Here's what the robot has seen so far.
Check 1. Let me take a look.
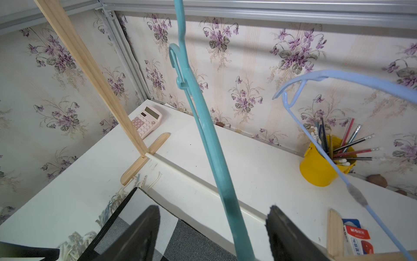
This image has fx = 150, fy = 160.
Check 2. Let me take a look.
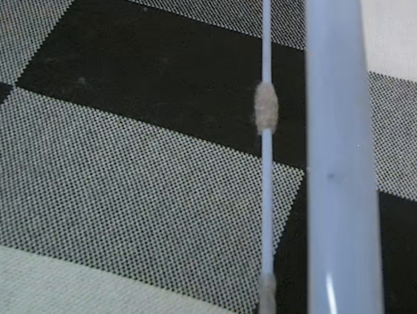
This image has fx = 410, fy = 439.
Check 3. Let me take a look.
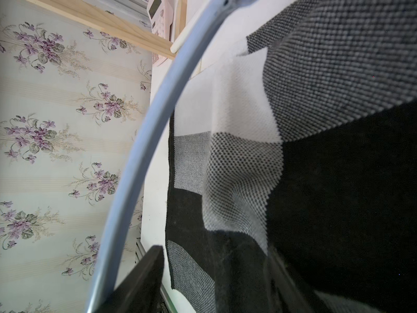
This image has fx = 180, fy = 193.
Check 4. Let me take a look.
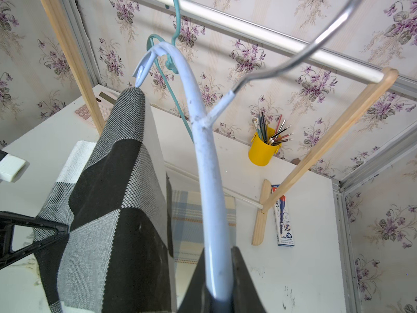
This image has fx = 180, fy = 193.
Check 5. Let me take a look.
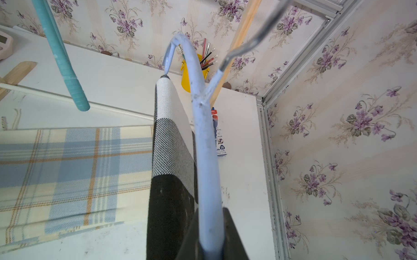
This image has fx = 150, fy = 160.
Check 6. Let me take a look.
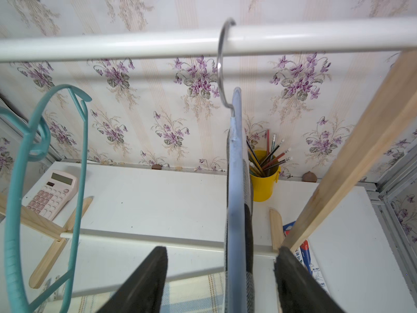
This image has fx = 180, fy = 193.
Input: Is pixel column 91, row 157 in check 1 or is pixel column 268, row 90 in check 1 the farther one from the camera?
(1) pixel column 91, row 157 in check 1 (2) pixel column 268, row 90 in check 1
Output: 1
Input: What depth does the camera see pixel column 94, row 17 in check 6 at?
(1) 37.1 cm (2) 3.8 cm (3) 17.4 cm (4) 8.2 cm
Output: 1
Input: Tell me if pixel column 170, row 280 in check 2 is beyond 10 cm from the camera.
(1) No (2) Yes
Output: 2
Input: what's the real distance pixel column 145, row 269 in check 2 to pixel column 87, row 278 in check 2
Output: 2.5 cm
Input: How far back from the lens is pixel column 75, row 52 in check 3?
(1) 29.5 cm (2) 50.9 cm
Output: 2
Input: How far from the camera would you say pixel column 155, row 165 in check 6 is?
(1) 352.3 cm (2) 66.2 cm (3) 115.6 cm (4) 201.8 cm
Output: 2
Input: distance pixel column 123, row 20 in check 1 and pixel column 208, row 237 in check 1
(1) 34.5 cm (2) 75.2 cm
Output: 2
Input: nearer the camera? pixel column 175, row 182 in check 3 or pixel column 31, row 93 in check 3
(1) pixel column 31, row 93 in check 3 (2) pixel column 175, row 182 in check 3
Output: 2
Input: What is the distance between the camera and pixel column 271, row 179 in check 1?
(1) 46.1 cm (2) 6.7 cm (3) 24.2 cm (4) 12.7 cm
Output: 1
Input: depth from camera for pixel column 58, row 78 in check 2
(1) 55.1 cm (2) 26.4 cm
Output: 2
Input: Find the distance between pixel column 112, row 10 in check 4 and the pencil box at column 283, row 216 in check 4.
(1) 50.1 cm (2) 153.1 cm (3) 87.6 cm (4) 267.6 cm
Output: 3
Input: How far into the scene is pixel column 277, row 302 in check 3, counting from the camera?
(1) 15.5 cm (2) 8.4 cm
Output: 2
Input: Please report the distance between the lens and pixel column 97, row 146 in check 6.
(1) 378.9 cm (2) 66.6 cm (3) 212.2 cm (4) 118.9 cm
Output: 2
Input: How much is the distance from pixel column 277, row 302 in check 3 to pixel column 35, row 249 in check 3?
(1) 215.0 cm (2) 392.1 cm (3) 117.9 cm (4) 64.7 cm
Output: 4
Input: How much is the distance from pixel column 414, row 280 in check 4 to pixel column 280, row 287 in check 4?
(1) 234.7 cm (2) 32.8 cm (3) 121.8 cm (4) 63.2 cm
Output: 2
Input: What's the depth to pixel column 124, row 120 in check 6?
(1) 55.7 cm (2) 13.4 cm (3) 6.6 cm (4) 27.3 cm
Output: 1
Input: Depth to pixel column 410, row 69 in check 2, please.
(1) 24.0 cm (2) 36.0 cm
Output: 1
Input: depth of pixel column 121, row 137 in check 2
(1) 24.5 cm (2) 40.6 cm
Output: 1
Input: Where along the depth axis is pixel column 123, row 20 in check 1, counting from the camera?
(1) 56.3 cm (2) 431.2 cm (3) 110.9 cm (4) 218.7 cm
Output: 1
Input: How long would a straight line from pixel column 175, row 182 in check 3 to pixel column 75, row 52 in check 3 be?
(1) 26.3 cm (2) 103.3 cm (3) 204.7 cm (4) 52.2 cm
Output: 4
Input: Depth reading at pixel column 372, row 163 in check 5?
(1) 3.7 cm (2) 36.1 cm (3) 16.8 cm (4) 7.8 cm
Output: 2
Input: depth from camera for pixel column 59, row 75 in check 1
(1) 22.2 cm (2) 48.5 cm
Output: 2
